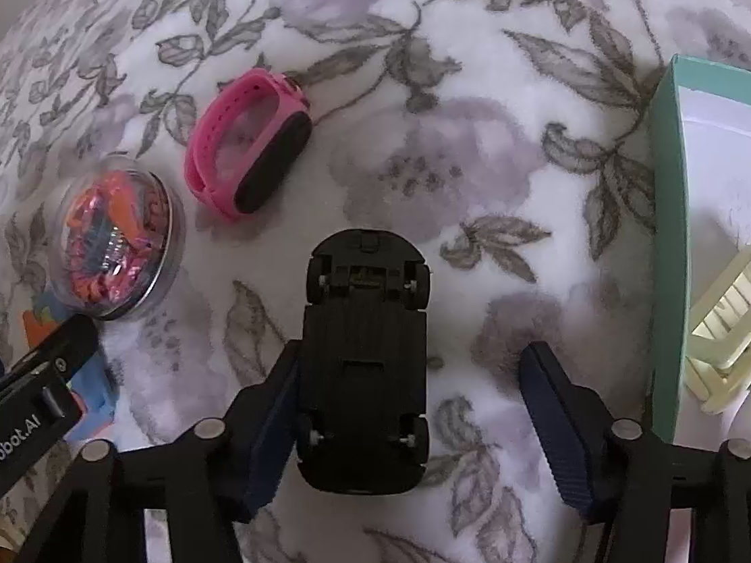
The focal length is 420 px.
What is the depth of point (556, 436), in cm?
8.5
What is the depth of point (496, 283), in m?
0.131
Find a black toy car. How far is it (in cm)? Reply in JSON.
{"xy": [366, 357], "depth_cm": 10.2}
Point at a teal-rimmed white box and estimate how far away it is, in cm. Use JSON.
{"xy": [666, 202], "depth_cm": 11.3}
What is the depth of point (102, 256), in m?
0.132
